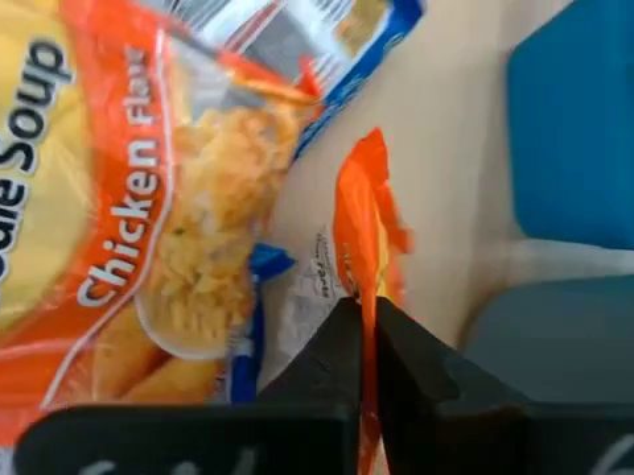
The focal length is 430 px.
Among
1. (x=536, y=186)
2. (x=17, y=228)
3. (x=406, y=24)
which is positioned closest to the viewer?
(x=17, y=228)

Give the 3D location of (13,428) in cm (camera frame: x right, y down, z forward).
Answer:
(-7.3, 4.6, 10.4)

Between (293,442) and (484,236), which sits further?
(484,236)

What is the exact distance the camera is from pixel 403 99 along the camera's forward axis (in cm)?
21.8

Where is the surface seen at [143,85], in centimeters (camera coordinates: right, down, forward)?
(-4.2, -3.7, 10.4)

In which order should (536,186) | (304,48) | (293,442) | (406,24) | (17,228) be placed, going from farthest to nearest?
(536,186) > (406,24) > (304,48) > (17,228) > (293,442)

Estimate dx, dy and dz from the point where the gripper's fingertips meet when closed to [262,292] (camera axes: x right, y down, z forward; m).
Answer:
(-0.036, 0.004, 0.069)

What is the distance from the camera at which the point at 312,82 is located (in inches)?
6.30

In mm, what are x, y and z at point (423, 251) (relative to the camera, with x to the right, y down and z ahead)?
(55, 7, 218)

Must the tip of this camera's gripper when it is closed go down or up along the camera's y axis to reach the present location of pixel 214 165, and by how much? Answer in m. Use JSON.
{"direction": "up", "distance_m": 0.038}

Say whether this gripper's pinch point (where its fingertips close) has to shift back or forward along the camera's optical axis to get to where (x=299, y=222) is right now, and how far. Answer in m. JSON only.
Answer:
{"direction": "forward", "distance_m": 0.087}

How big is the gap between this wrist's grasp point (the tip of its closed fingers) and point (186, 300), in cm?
4.9

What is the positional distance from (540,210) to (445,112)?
0.070m

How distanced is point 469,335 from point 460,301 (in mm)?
18

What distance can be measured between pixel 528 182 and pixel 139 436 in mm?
225

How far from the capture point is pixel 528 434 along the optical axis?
0.035 meters

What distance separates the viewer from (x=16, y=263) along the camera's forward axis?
0.310 feet

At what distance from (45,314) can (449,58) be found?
21.9cm

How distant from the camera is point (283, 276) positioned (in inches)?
7.18

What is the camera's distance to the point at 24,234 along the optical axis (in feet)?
0.310

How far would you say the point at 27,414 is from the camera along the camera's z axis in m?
0.104

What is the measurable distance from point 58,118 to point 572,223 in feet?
0.660

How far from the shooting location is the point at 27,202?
0.094m

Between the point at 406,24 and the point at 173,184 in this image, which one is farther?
the point at 406,24

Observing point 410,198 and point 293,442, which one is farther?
point 410,198

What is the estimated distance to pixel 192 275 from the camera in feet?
0.380

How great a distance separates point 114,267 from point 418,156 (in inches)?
6.31
